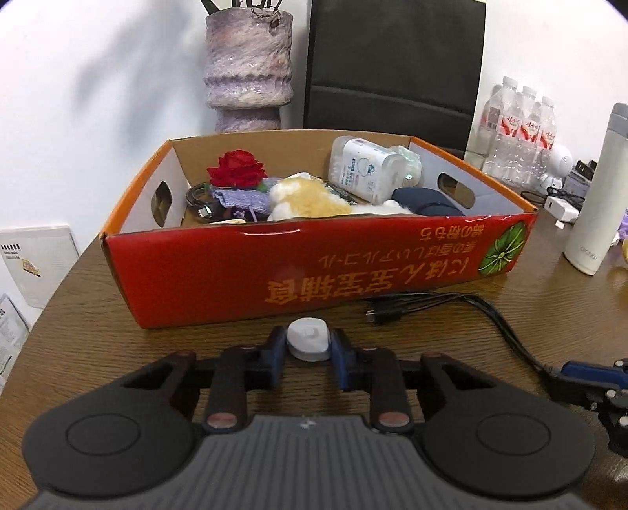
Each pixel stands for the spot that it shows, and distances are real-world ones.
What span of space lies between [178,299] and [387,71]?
1.271ft

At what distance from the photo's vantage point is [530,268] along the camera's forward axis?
0.847ft

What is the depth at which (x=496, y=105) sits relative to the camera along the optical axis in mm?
427

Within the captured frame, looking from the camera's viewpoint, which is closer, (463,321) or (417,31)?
(463,321)

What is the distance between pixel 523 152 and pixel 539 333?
1.565 ft

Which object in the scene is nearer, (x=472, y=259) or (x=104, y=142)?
(x=472, y=259)

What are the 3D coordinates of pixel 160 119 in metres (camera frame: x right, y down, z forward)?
(-0.277, -0.266, 0.448)

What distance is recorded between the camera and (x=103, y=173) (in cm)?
49.2

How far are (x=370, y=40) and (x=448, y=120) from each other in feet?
0.538

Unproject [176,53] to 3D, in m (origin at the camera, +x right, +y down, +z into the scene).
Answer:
(-0.234, -0.366, 0.378)

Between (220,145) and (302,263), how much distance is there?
9.12 inches

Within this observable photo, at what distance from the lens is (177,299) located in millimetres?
156

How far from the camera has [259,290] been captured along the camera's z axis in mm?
168

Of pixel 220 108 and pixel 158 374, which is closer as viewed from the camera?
pixel 158 374

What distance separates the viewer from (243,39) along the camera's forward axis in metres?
0.284

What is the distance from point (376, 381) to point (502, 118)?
574 millimetres

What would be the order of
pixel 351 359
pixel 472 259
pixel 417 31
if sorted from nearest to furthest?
pixel 351 359
pixel 472 259
pixel 417 31

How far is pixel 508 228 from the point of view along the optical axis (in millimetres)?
194

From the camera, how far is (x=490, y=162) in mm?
478

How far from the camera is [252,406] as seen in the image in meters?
0.137

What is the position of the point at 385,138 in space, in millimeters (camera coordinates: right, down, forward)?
(102, -169, 363)

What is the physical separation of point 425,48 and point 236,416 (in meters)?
0.461

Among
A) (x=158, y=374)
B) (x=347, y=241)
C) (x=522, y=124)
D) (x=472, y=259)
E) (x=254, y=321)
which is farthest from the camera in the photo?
(x=522, y=124)
